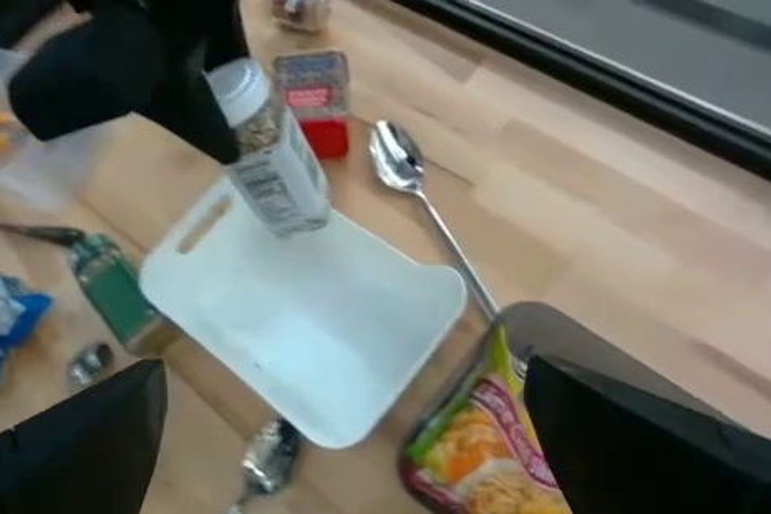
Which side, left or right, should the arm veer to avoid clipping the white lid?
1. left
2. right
2

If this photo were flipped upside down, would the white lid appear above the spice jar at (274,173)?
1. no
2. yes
1

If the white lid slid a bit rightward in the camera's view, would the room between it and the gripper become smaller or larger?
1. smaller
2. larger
1

